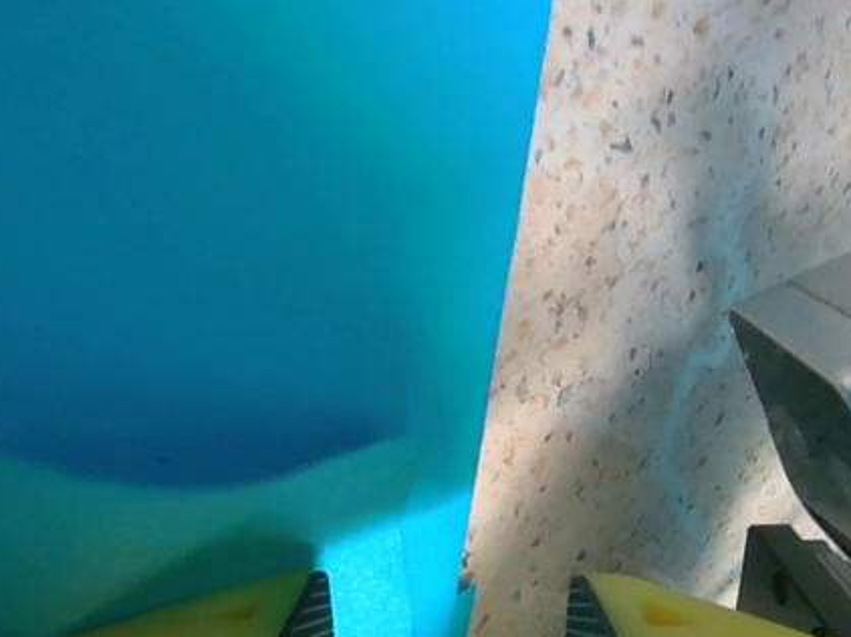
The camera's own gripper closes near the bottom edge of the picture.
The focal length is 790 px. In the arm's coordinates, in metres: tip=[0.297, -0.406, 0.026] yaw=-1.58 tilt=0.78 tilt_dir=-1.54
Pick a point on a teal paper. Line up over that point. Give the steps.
Teal paper: at (162, 117)
Where the gripper would land: (373, 549)
Error right in the picture ≈ -0.020 m
Error up in the picture ≈ 0.059 m
Picture right, in the arm's axes = (cos(yaw), sin(yaw)) = (cos(-1.58), sin(-1.58)) = (-0.009, -1.000)
Picture up, in the arm's axes = (-sin(yaw), cos(yaw)) = (1.000, -0.009)
Move = error right × picture right + error up × picture up = -0.020 × (-0.009, -1.000) + 0.059 × (1.000, -0.009) = (0.059, 0.019) m
New position = tip + move = (0.297, -0.406) + (0.059, 0.019) = (0.356, -0.387) m
Distance to move = √(0.059² + 0.019²) = 0.062 m
Lined up before moving (within 0.02 m)? 0.062 ≥ 0.02, so no
